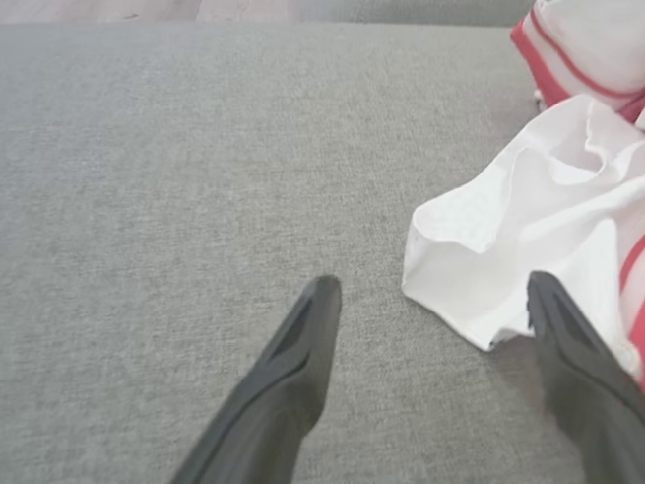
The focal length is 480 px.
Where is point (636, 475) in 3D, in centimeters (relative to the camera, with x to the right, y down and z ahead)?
(4.0, 3.1, 5.4)

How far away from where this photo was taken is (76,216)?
19.9 centimetres

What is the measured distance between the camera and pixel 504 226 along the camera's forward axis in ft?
0.524

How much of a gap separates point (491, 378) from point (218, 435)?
0.097 m

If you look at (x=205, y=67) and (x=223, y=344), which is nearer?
(x=223, y=344)

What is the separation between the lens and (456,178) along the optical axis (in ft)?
0.666

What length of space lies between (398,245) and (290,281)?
4.1 centimetres

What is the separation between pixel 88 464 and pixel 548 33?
0.729 ft

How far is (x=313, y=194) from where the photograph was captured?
0.200 m

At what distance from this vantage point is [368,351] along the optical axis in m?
0.150

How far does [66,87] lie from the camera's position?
275 mm

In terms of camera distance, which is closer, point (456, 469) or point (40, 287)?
point (456, 469)

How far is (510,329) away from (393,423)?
0.044 metres

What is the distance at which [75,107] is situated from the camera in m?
0.257

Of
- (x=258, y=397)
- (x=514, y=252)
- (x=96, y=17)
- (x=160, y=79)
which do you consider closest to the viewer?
(x=258, y=397)

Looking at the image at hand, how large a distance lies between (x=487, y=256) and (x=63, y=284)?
13.9 centimetres

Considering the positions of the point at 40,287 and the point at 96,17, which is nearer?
the point at 40,287

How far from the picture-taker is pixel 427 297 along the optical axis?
0.157 m

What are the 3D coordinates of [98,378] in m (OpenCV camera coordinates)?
(-0.062, 0.039, 0.152)

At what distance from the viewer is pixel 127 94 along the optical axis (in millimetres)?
265

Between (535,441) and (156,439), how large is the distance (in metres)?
0.104

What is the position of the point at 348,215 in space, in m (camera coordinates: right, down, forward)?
(0.010, -0.010, 0.191)

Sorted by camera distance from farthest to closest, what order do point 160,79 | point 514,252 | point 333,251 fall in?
point 160,79, point 333,251, point 514,252
